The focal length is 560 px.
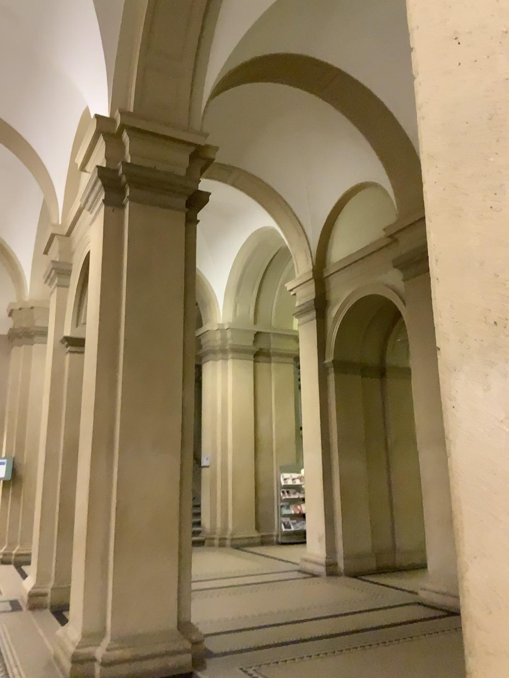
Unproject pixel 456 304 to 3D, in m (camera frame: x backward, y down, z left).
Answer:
(-1.34, -0.06, -0.48)

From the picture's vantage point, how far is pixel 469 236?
1.31 metres

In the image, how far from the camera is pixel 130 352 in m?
4.87

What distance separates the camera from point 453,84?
1.41 meters

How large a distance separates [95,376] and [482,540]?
4129 mm

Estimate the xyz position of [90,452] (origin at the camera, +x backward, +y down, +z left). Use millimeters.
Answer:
(-4727, 1015, 1367)

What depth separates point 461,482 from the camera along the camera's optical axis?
1.27 meters

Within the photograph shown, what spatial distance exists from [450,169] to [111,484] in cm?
399

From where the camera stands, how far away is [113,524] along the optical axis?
14.9 ft

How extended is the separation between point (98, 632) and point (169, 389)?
6.42 feet

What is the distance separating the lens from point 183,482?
491 centimetres

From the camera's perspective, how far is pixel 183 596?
476 centimetres

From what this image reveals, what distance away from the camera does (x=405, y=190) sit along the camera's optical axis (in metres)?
1.93

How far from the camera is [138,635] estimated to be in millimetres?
4402

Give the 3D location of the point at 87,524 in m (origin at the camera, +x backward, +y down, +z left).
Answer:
(-4.57, 1.56, 1.34)

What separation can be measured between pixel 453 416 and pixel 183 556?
13.3 ft
